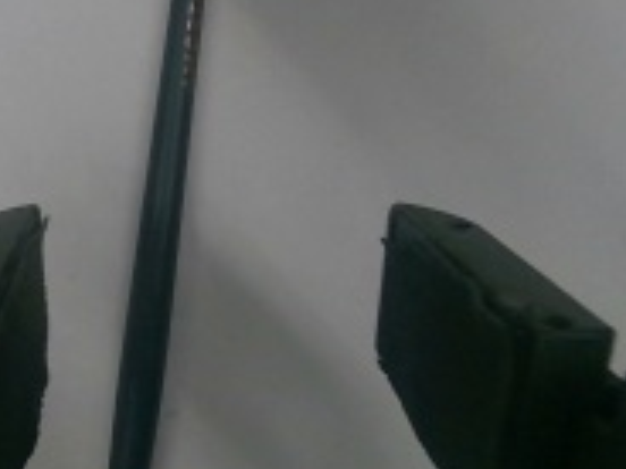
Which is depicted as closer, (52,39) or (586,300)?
(52,39)

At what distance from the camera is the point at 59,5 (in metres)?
0.128

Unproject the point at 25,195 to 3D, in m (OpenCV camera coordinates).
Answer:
(-0.053, -0.007, 0.129)

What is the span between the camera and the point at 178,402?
0.138m

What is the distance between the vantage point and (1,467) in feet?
0.227

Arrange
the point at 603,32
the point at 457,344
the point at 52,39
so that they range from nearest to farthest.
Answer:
1. the point at 457,344
2. the point at 52,39
3. the point at 603,32

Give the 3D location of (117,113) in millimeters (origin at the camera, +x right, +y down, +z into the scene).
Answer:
(-36, -22, 132)

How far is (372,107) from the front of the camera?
0.144 metres

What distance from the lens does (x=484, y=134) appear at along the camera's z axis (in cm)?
14.9

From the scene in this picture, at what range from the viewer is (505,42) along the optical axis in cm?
14.9

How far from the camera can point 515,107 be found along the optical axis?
0.493ft

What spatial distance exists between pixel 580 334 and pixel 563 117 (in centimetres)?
8.7

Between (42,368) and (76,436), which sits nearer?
(42,368)

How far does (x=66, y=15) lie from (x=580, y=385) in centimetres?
10.2

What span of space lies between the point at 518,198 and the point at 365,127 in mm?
32

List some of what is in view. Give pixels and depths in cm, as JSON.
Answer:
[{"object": "pencil", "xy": [161, 205], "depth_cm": 13.3}]

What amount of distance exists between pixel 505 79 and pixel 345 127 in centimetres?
3.2

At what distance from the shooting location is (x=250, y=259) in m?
0.140
